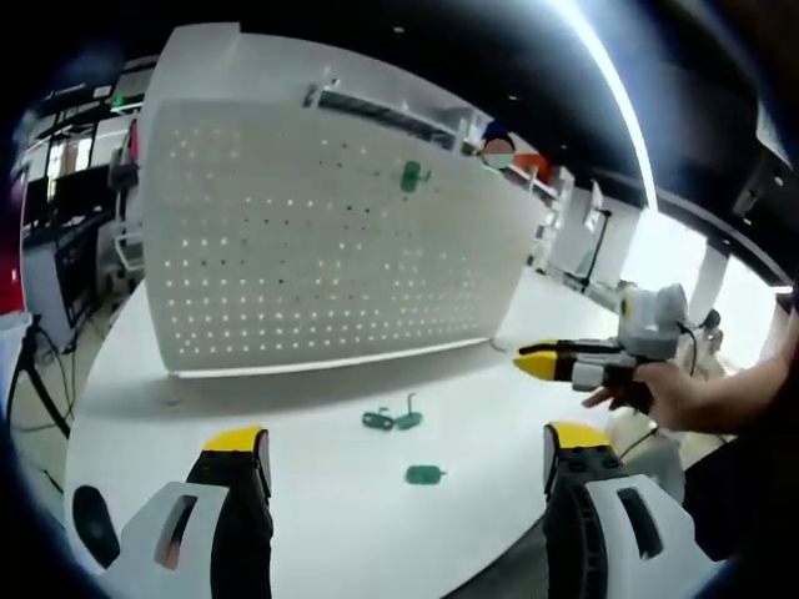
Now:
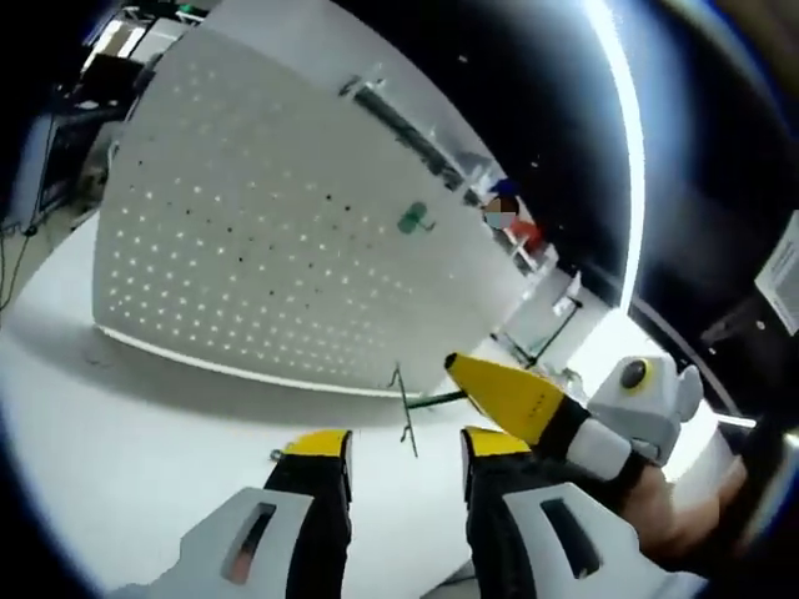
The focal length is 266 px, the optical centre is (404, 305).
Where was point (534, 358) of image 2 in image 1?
[586, 279]
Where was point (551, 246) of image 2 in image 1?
[563, 169]
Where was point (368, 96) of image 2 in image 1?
[331, 98]
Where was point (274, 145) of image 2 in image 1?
[273, 163]
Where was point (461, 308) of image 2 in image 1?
[489, 242]
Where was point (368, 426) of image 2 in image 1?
[448, 377]
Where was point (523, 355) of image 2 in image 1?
[574, 279]
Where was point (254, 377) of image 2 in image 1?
[327, 366]
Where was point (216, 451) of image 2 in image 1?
[311, 436]
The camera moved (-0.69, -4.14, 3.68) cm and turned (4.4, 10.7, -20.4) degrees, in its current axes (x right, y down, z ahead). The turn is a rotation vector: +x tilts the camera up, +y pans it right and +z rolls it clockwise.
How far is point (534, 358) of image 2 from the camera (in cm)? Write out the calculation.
Match in image 1: (586, 279)
Lens distortion: too large to triangulate
Estimated depth ≈ 207.9 cm
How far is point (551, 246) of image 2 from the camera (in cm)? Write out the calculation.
Match in image 1: (563, 169)
Lens distortion: too large to triangulate
Estimated depth ≈ 455.7 cm
